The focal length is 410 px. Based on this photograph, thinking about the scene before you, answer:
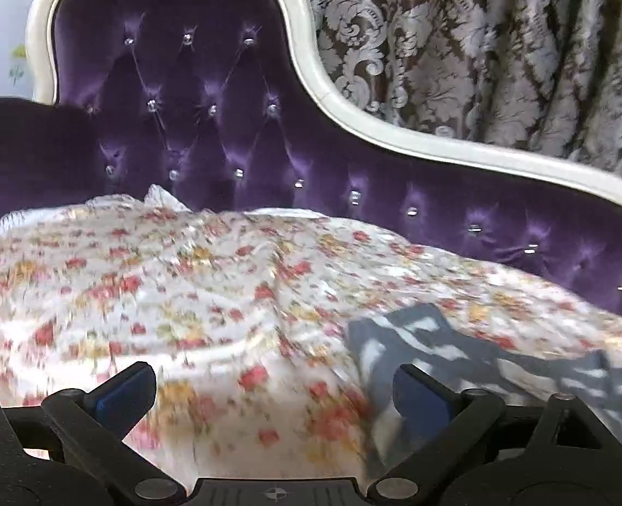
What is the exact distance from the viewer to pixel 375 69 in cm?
62.2

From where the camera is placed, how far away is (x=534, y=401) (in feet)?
0.940

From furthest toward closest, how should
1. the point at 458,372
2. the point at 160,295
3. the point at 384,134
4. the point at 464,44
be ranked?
the point at 384,134, the point at 464,44, the point at 160,295, the point at 458,372

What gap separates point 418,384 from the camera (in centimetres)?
12.6

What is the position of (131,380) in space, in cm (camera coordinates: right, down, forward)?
(-5.7, 4.1, 11.7)

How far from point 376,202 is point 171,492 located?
606 mm

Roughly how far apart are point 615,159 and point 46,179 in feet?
2.920

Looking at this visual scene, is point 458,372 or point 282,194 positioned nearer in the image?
point 458,372

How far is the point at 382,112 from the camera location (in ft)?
2.178

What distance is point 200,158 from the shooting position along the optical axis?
2.144ft

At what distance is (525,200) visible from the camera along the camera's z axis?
55.9 centimetres

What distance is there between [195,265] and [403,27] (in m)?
0.539

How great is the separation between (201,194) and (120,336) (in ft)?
1.307

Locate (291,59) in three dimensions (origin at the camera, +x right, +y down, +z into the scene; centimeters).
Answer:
(-2.7, -32.7, 63.6)

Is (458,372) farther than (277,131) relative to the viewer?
No

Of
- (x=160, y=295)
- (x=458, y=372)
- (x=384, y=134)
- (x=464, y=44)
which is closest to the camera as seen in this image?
(x=458, y=372)

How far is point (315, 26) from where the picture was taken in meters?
0.622

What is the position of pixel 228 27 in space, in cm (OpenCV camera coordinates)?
(-12.8, -37.7, 59.7)

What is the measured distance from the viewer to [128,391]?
0.374 ft

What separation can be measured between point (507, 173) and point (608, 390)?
361 millimetres

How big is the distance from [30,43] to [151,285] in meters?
0.501

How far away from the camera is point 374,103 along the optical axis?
2.138 ft

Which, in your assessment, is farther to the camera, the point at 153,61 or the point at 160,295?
the point at 153,61
